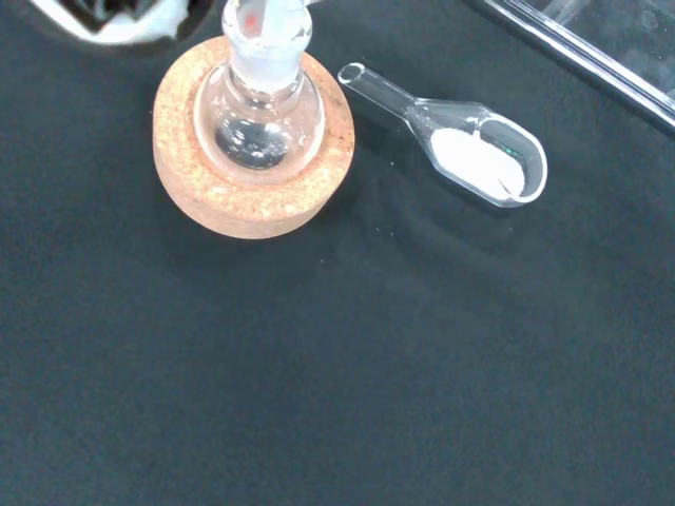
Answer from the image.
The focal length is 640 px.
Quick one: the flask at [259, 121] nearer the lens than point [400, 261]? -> yep
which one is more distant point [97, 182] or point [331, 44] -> point [331, 44]
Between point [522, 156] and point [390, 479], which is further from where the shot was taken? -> point [522, 156]
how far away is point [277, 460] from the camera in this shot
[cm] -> 25.2cm
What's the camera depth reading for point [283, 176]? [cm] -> 25.1cm
